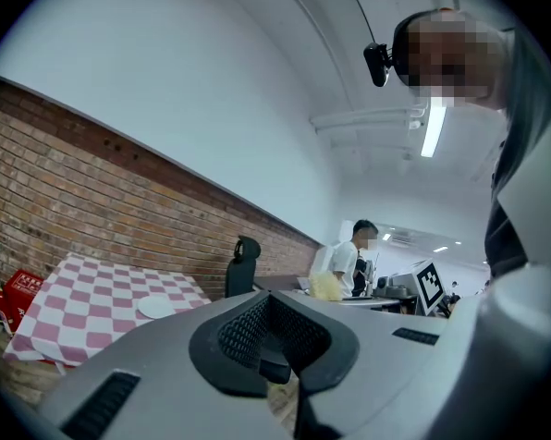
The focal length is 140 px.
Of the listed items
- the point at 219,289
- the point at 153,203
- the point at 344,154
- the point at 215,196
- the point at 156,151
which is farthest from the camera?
the point at 344,154

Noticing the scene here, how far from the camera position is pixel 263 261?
1.526m

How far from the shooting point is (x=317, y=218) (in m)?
2.172

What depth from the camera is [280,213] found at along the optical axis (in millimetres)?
1401

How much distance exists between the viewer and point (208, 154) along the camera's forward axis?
0.746 metres

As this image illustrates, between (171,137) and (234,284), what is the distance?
867mm

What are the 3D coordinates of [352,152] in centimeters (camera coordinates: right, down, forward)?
(141.7, -122.0, 226.3)

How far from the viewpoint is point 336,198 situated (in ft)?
9.236

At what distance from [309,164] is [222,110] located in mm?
1239

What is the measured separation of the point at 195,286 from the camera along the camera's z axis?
0.766 meters

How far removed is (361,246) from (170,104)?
5.794 feet

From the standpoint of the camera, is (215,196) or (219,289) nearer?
(215,196)

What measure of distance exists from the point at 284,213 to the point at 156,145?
1198 mm

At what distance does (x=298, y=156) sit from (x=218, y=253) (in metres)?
1.288

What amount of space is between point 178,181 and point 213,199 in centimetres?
27.2

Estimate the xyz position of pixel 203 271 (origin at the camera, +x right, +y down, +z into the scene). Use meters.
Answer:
(-0.557, 0.404, 0.982)

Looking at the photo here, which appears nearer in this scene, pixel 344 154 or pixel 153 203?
pixel 153 203

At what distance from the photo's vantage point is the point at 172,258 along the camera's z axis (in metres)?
0.783

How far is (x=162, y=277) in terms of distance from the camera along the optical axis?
0.665m

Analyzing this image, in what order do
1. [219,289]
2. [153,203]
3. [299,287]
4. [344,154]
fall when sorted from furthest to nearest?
[344,154] > [299,287] > [219,289] > [153,203]

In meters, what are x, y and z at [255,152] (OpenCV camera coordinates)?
(-0.151, -0.530, 1.021)

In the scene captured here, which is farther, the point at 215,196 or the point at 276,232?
the point at 276,232

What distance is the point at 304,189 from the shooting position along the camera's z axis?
67.49 inches
